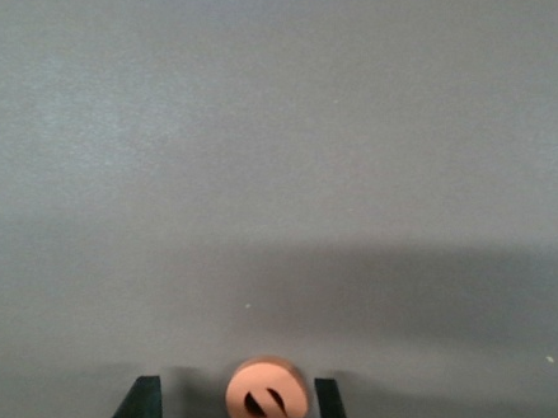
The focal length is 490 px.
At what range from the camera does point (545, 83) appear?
0.16 m

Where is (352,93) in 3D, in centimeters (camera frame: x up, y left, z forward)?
(3.8, -2.4, 16.4)

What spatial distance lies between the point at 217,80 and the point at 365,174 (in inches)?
2.30

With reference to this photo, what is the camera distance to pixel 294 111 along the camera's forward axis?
0.542 ft

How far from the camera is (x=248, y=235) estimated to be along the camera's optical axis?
0.547 ft

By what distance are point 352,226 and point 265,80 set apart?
0.06 meters

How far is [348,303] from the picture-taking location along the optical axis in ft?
0.54

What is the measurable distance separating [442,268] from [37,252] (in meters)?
0.14

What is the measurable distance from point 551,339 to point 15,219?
188mm

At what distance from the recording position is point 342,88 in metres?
0.16

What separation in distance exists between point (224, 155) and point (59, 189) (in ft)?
0.19

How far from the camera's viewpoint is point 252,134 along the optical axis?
16.6 centimetres

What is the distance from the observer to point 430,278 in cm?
16.4

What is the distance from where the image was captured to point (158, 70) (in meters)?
0.17

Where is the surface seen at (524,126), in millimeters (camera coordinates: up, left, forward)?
(27, -80, 162)

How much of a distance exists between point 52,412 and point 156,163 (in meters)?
0.10

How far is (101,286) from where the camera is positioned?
0.17 m

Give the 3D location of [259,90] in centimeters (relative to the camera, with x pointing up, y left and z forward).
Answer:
(3.9, 0.6, 16.6)
